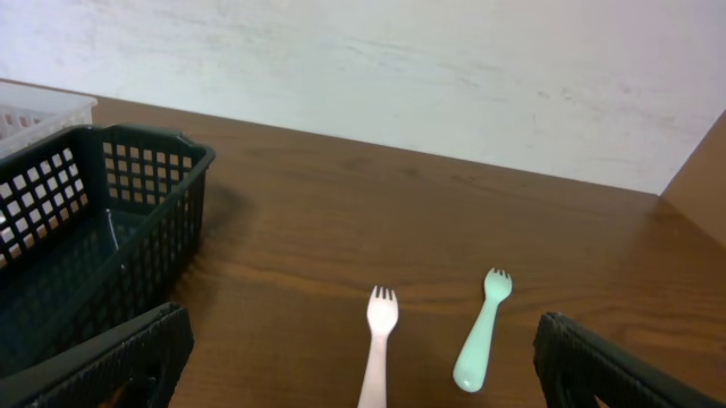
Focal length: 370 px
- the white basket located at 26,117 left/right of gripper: left
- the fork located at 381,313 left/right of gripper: right
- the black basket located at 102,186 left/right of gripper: left
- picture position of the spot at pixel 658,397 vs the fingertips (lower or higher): lower
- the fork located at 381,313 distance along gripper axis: 16.9 cm
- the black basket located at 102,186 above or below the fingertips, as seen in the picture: above
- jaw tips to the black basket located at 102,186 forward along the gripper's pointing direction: 24.5 cm
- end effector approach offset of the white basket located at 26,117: 29.4 cm
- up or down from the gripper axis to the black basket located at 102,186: down
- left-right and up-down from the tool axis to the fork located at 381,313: 1.7 cm to the right; 14.0 cm down
